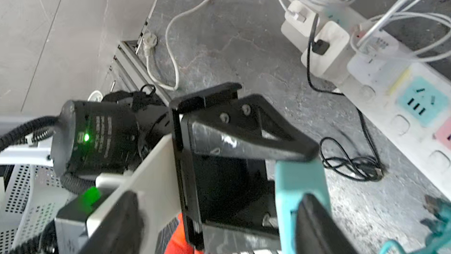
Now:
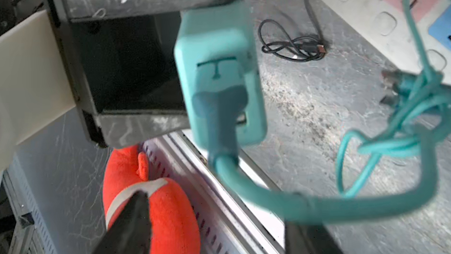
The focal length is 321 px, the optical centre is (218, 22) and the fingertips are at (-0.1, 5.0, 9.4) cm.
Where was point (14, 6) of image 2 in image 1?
[136, 121]
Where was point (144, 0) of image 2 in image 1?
[249, 148]
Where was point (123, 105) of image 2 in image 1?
[221, 219]
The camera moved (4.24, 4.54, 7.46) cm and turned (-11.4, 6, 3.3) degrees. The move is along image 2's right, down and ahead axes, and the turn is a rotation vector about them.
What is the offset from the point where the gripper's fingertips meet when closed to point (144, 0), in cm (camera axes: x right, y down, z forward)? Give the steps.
Match in image 1: (249, 148)
Lens distortion: small
With the camera's turn undone = (249, 148) rotated by (11.4, -6, -3.3) degrees = (219, 77)
Disparity in y = 77 - 0 = 77 px
Pixels from centre = 77 - 22 = 55 px
Depth = (focal length * move down - pixels from centre * move ahead) / disparity = (321 * 4.54 - 55 * 7.46) / 77 = (1457.34 - 410.3) / 77 = 1047.04 / 77 = 13.6 cm
Right of the camera = (x - centre x) * depth / focal length = (144 - 218) * 13.6 / 321 = -3.1 cm
Down from the camera = (y - centre y) * depth / focal length = (0 - 22) * 13.6 / 321 = -0.9 cm
Offset = (right, down, depth) - fingertips = (-3.1, -0.9, 13.6) - (-0.1, 5.0, 9.4) = (-3.0, -5.9, 4.2) cm
Between the fingers? no
